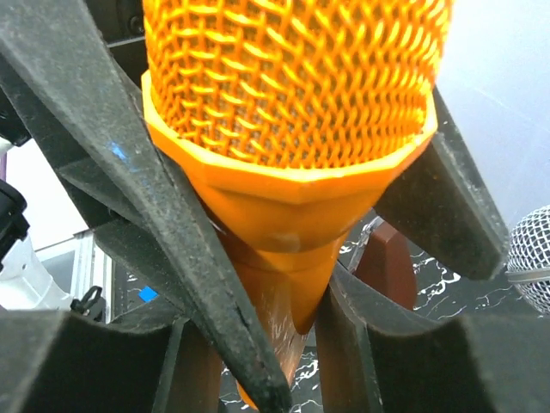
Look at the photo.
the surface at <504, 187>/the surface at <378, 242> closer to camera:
The surface at <378, 242>
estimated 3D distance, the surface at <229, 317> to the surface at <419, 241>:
5.4 cm
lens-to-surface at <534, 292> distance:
14.1 cm
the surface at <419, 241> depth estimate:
8.4 cm
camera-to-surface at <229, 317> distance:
5.2 cm
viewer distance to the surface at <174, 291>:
7.6 cm
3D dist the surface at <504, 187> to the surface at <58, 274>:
92.9 cm
